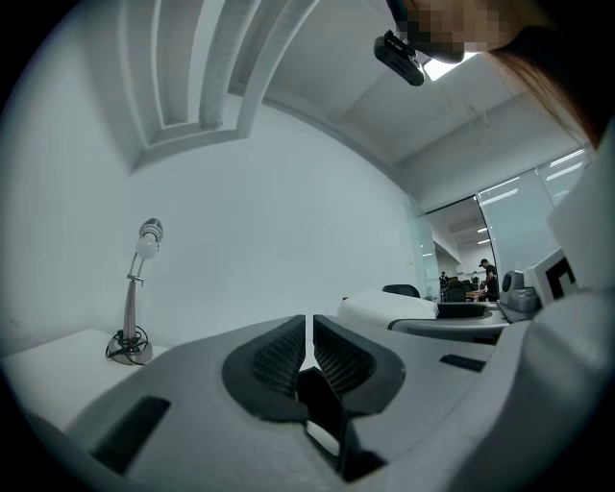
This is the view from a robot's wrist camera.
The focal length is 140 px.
For this image, is point (204, 205) less than 40 cm away from the camera?
no
If I'm looking through this camera, how far away is point (302, 112)? (Unit: centimeters)
~136.0 cm
In terms of distance from the camera, does point (442, 253) exceed point (212, 131)?
yes
how far point (442, 253) from point (302, 112)
(Unit: centimeters)
~520.9 cm
Guess how far point (368, 249) is from the lens. (Unit: centimeters)
~106.3 cm
Distance of point (204, 205) relative to point (251, 178)? (Unit: centimeters)
~28.3 cm
